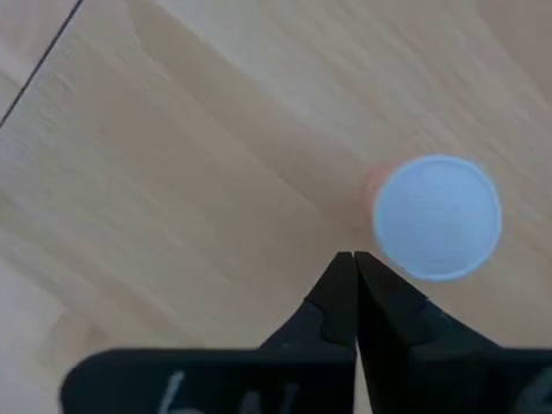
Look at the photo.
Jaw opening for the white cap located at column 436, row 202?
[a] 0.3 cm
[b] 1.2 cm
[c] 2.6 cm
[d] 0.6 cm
c

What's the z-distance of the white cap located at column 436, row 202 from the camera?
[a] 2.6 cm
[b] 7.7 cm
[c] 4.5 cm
b

